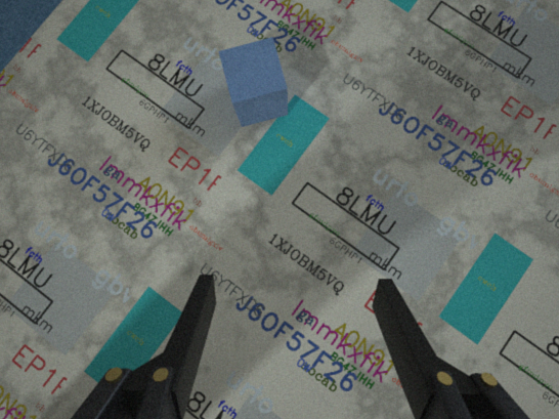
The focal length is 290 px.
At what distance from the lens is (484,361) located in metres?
0.213

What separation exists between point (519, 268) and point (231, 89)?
26.1 cm

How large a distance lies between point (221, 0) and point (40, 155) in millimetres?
205

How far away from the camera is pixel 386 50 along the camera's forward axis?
0.250 m

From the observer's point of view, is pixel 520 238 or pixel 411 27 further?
pixel 411 27

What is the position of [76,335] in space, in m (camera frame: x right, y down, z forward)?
(-0.161, 0.100, 0.226)

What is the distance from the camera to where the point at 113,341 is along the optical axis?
0.225 metres

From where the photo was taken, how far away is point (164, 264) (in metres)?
0.231

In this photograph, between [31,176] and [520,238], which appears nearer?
[520,238]

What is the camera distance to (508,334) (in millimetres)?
215

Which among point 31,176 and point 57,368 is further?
point 31,176

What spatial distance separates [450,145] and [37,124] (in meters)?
0.349

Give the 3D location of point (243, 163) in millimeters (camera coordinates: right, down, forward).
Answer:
(-30, -38, 241)

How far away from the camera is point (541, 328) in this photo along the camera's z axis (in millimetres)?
215

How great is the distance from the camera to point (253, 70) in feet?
0.681

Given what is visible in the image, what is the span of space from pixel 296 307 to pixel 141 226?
14.2cm

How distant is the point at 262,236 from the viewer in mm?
232

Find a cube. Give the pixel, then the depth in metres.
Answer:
(255, 81), 0.206 metres
